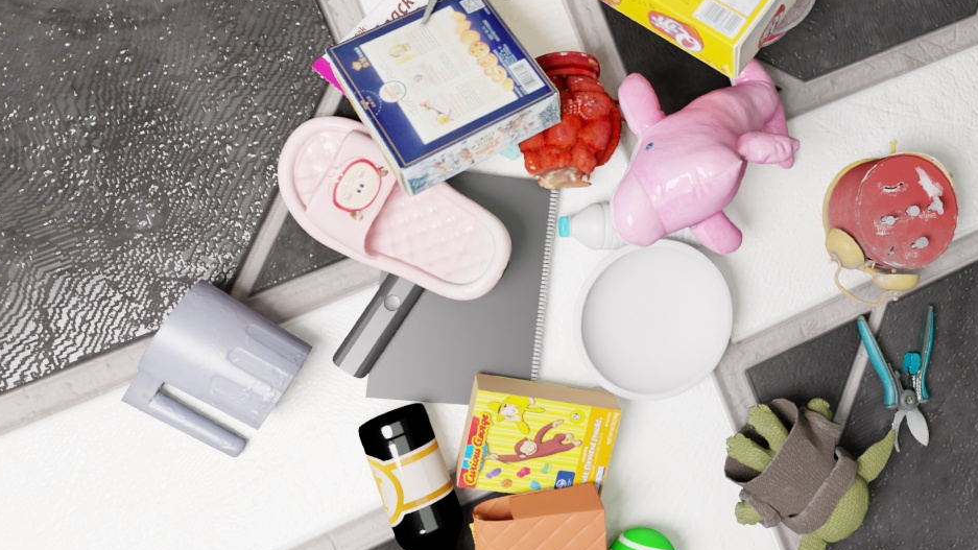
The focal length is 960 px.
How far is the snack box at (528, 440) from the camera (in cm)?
84.2
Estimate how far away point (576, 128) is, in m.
0.81
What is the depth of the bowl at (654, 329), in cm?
88.1
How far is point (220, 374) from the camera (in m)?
0.73
